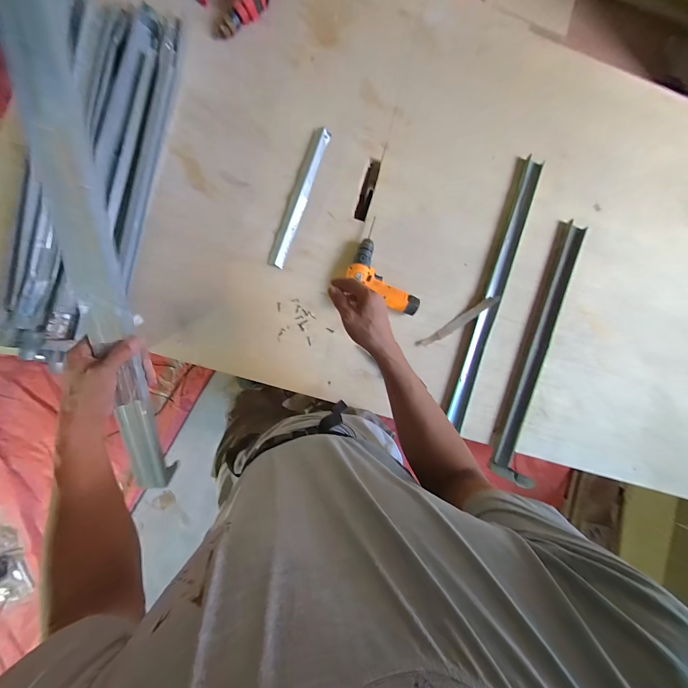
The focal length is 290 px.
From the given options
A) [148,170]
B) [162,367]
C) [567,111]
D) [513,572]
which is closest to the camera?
[513,572]

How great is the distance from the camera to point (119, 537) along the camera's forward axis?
39.5cm

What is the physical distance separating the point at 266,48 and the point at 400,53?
369mm

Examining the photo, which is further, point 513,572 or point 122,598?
point 122,598

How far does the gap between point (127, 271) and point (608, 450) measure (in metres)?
1.349

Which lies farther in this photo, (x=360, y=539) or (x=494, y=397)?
(x=494, y=397)

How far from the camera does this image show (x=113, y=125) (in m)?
0.666

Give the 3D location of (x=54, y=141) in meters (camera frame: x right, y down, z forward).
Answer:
(-0.307, -0.215, 0.308)

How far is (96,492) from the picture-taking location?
0.393 meters

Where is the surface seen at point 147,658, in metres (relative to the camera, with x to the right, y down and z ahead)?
(-0.131, 0.209, 0.193)

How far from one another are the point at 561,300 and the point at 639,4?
1.010 metres

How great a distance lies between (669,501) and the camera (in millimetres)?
1290

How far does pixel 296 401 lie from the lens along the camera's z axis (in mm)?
1508

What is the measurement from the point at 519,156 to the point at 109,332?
1.062m

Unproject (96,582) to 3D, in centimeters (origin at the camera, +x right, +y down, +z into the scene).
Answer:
(-30.6, 29.4, 35.8)

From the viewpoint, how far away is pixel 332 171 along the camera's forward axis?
791mm

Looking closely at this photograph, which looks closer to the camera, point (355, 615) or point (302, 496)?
point (355, 615)

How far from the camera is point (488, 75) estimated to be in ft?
2.721

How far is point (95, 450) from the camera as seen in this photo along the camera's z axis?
40.4cm

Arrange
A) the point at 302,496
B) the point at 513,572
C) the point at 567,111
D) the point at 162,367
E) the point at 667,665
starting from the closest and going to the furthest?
the point at 667,665, the point at 513,572, the point at 302,496, the point at 567,111, the point at 162,367

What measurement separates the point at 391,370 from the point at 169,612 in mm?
367

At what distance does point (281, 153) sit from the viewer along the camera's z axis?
30.02 inches

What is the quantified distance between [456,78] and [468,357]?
810 mm
